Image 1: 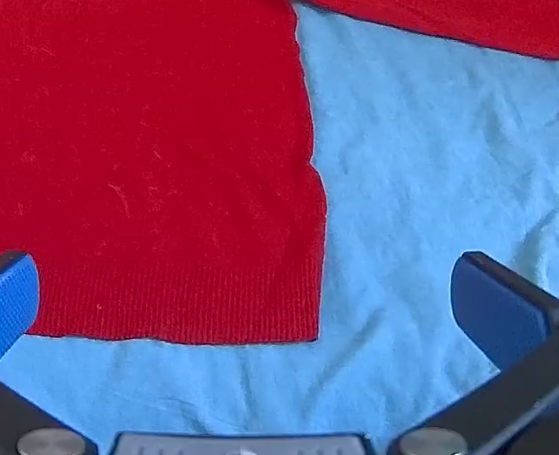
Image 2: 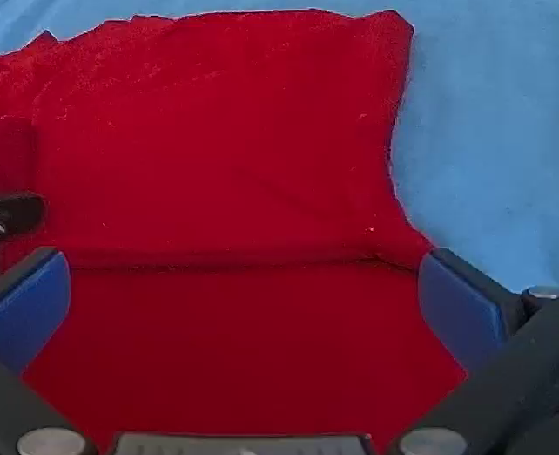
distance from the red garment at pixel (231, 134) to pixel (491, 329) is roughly 21.1 cm
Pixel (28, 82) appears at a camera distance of 39.6 cm.
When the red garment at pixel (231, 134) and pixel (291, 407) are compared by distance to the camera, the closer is pixel (291, 407).
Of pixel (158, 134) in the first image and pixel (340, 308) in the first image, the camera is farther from pixel (158, 134) in the first image.
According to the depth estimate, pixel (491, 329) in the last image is 10.0 cm from the camera.
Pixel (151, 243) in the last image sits 25.8 cm from the camera.
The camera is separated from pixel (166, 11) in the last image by 42.8 cm.
